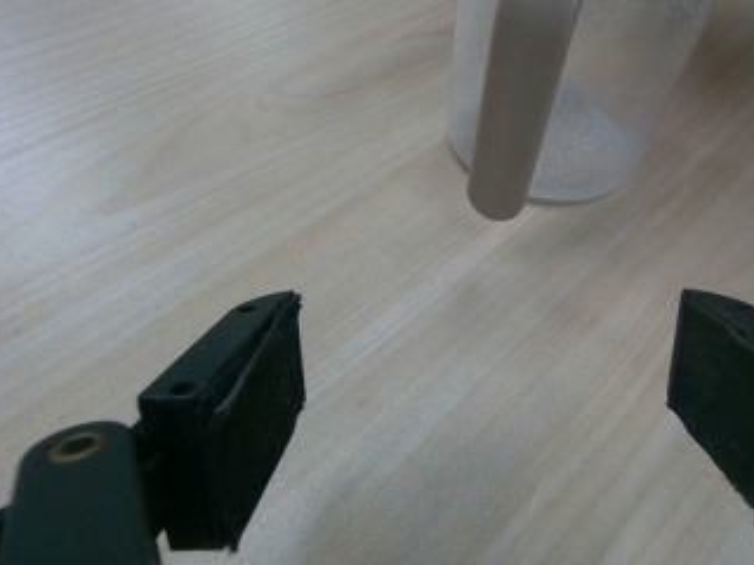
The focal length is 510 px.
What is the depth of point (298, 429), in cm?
13.2
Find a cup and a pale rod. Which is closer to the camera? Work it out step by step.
Cup: at (606, 116), depth ≈ 16.1 cm
Pale rod: at (514, 116), depth ≈ 12.7 cm
Depths: 12.7 < 16.1
Answer: pale rod
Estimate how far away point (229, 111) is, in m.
0.212
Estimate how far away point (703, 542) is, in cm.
12.3
